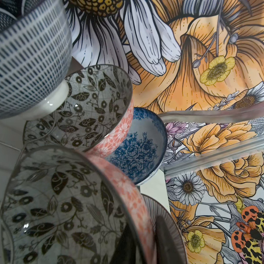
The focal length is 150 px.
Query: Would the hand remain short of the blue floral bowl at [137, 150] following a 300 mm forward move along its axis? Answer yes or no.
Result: No.
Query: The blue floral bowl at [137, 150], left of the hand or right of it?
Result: Left.
